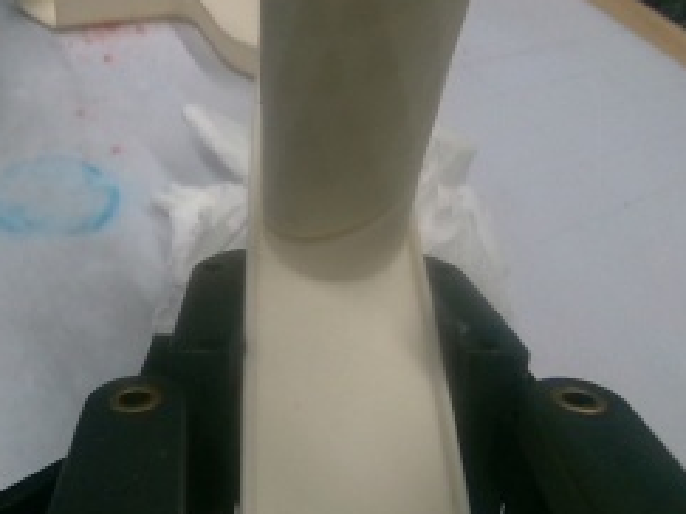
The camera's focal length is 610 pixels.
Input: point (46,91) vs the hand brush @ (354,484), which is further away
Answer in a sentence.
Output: Looking at point (46,91) and the hand brush @ (354,484), the one further back is point (46,91).
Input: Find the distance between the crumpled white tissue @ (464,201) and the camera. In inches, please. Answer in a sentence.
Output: From the lens, the crumpled white tissue @ (464,201) is about 10.8 in away.
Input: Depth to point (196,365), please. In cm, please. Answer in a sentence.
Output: The camera is separated from point (196,365) by 7.8 cm.
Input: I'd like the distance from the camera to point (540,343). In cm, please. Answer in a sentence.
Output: From the viewpoint of this photo, point (540,343) is 23.5 cm away.
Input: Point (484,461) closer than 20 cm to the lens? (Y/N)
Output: Y
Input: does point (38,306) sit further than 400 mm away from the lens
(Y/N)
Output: N
